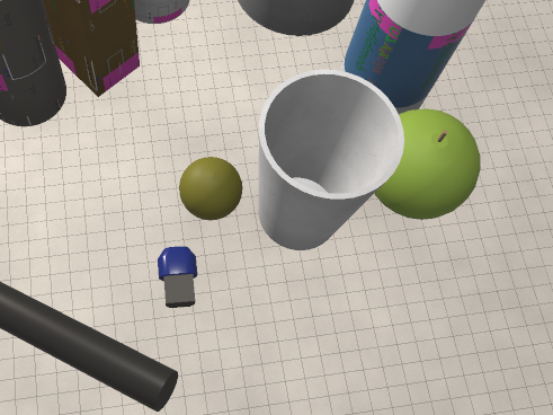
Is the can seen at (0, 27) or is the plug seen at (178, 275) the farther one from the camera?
Of the can seen at (0, 27) and the plug seen at (178, 275), the camera is farther from the plug.

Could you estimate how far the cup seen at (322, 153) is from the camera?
The distance from the camera to the cup seen at (322, 153) is 17 inches.

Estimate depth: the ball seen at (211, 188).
The estimated depth of the ball seen at (211, 188) from the camera is 17 inches.

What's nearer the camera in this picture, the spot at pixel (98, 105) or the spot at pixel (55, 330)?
Of the two, the spot at pixel (98, 105) and the spot at pixel (55, 330), the one nearest the camera is the spot at pixel (55, 330).

